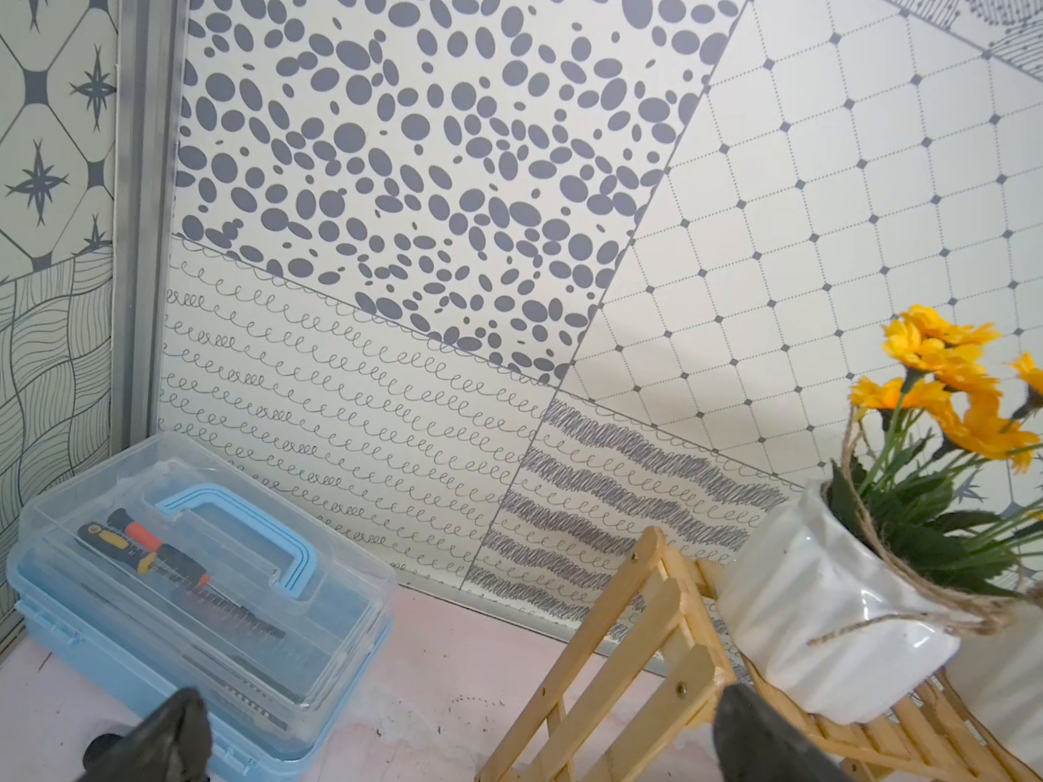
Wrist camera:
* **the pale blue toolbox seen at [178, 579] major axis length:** 26 centimeters
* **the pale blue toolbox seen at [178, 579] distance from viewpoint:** 40 centimeters
